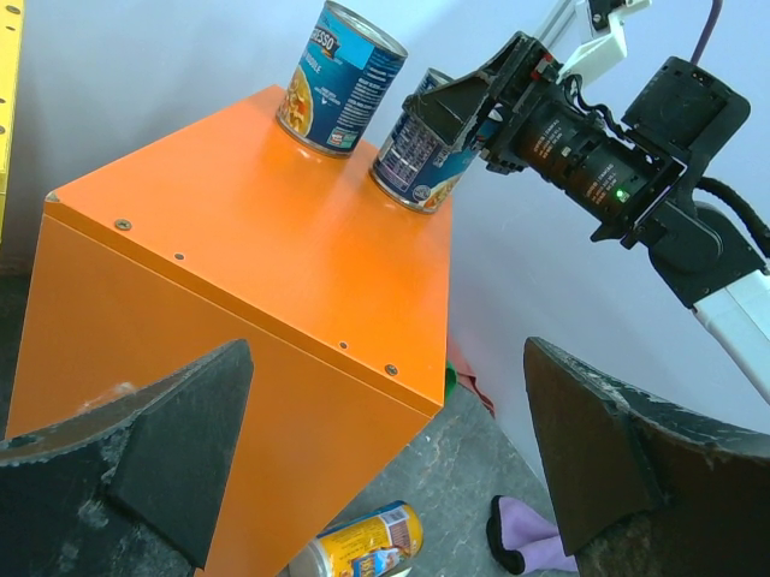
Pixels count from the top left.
the orange-yellow can at (369, 546) distance from fingertips (inches): 17
forward end effector travel left to the blue-labelled can at (351, 60) (inches): 13
lateral correction for the blue-labelled can at (351, 60): left
the blue Progresso can at (415, 168) side relative to gripper (left/right): right
measured depth of the blue Progresso can at (415, 168) (inches): 17
